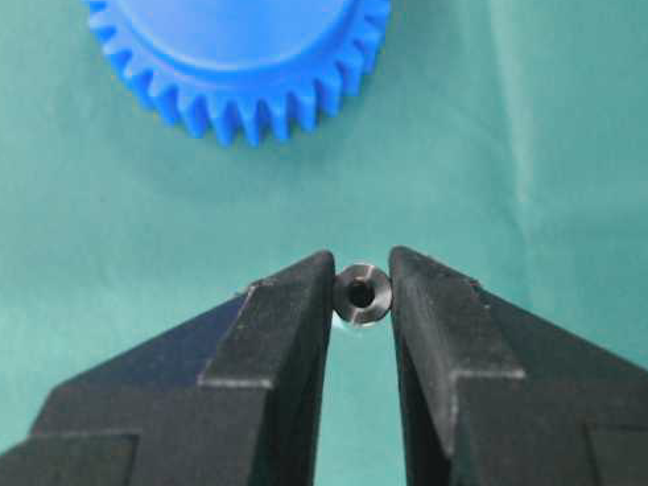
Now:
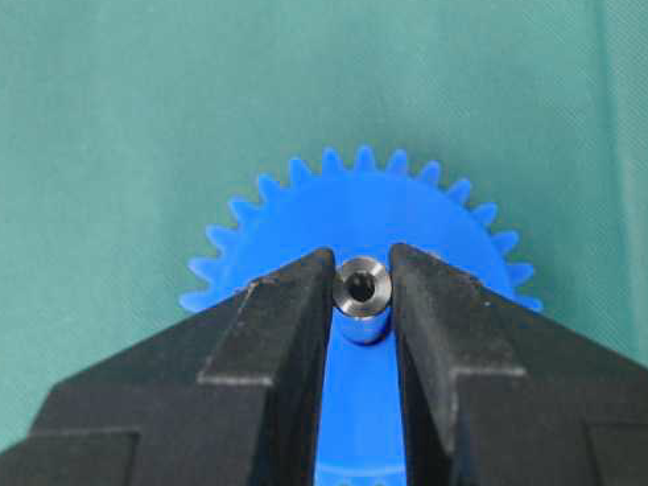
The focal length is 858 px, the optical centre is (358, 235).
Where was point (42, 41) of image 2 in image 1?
out of view
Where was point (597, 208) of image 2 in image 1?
out of view
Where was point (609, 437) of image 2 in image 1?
on the gripper
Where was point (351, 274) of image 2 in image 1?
moved
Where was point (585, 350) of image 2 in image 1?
on the gripper
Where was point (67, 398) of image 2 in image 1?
on the gripper
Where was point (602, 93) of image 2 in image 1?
out of view
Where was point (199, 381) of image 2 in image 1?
on the gripper
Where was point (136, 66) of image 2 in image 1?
out of view
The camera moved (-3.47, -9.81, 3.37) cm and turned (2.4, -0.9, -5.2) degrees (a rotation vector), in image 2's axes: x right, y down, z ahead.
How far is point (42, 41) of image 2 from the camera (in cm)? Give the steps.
Match in image 1: out of view, so can't triangulate
Estimated depth ≈ 24.9 cm
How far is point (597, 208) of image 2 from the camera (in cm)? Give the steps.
Match in image 1: out of view, so can't triangulate
Estimated depth ≈ 24.5 cm
